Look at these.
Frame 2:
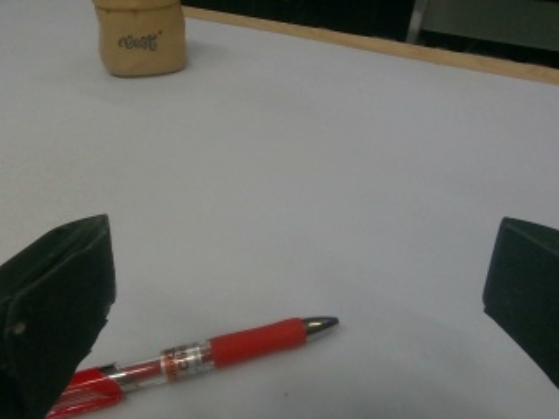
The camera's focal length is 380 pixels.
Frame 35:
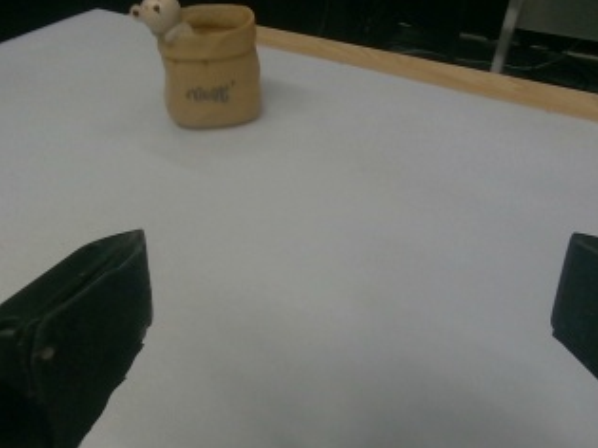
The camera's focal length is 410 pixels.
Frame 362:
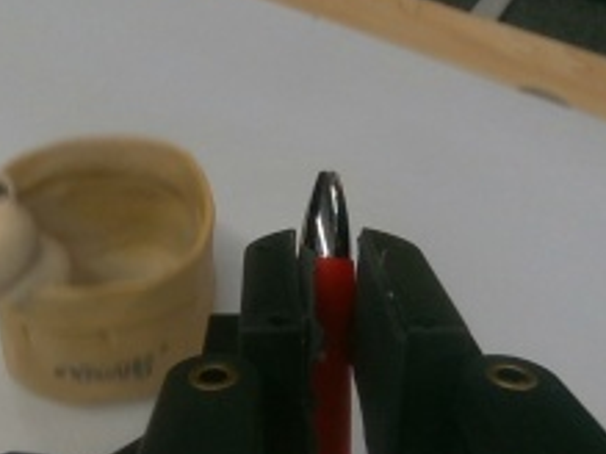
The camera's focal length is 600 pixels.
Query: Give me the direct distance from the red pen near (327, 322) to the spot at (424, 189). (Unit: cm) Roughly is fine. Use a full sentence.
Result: From the red pen near (327, 322) to the spot at (424, 189) it is 22 centimetres.
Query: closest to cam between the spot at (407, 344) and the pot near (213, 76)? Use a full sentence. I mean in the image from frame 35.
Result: The nearer to the camera, of the spot at (407, 344) and the pot near (213, 76), is the spot at (407, 344).
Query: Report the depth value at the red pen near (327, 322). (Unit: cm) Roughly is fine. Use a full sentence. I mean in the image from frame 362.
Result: From where the picture was taken, the red pen near (327, 322) is about 10 centimetres away.
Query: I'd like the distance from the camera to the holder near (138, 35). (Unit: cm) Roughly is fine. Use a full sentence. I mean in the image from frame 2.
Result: The holder near (138, 35) sits 32 centimetres from the camera.
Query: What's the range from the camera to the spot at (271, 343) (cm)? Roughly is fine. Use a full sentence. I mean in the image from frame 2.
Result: By my estimate, the spot at (271, 343) is 15 centimetres from the camera.
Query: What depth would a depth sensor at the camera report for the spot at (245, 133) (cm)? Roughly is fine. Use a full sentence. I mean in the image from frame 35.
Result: The depth of the spot at (245, 133) is 34 centimetres.
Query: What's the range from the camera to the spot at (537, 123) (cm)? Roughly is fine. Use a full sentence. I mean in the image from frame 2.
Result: Seen from the camera, the spot at (537, 123) lies at a depth of 30 centimetres.
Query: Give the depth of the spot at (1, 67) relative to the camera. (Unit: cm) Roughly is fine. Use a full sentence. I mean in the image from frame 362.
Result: The distance from the camera to the spot at (1, 67) is 35 centimetres.
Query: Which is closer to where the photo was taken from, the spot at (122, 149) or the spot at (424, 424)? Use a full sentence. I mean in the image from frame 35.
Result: Comparing how far the spot at (122, 149) and the spot at (424, 424) are from the camera, the nearer is the spot at (424, 424).
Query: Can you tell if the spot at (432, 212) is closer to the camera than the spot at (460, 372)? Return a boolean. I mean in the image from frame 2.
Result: false
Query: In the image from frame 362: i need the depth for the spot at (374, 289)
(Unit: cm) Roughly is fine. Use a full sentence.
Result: Measured from the camera, the spot at (374, 289) is 9 centimetres away.
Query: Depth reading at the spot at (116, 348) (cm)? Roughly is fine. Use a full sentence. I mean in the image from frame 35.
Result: The spot at (116, 348) sits 7 centimetres from the camera.
